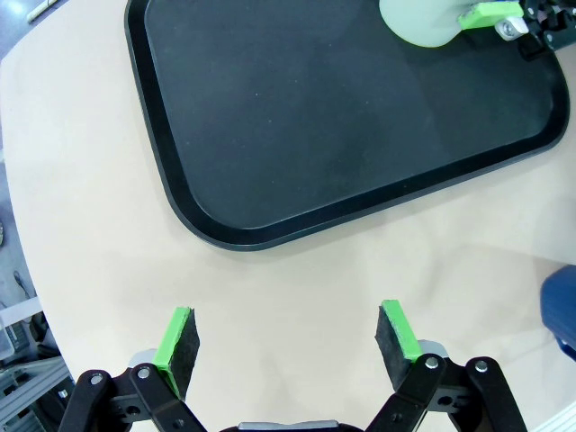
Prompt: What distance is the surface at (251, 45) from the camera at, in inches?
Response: 8.6 in

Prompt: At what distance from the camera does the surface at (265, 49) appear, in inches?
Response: 8.5 in

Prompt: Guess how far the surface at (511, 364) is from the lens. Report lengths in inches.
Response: 8.9 in

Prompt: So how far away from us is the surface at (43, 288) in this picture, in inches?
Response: 9.7 in

